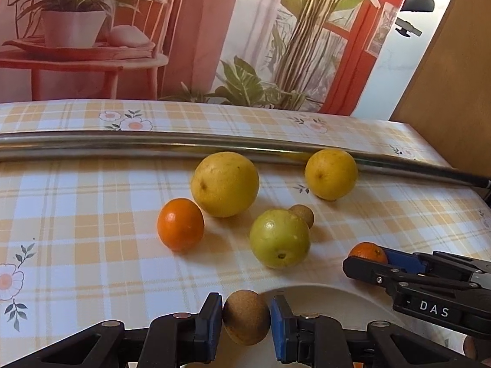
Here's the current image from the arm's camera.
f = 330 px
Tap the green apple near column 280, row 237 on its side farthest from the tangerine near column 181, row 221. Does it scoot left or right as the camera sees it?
Left.
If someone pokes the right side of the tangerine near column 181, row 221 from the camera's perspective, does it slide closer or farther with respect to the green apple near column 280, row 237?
Farther.
